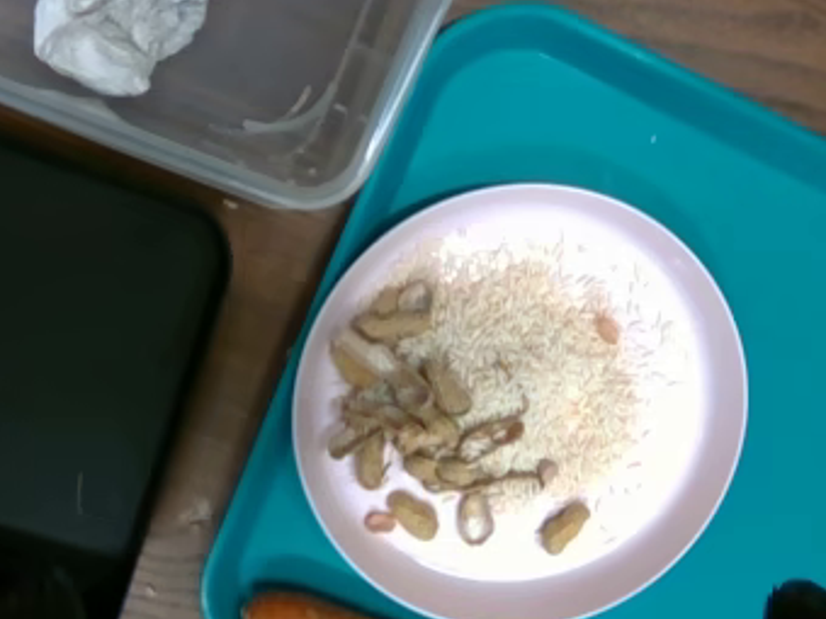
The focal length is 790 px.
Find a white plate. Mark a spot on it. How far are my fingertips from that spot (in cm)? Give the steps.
Where the fingertips would meet: pixel (416, 611), depth: about 9.5 cm
White plate: pixel (538, 593), depth: about 34.3 cm
Forward = object depth - fingertip depth = 34.3 - 9.5 = 24.8 cm
Right of the fingertips: about 5.0 cm
Down from the fingertips: about 8.0 cm
Distance = sqrt(forward^2 + right^2 + down^2) = sqrt(24.8^2 + 5.0^2 + 8.0^2) = 26.5 cm
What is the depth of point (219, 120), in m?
0.304
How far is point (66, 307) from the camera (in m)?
0.309
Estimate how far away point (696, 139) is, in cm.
32.6
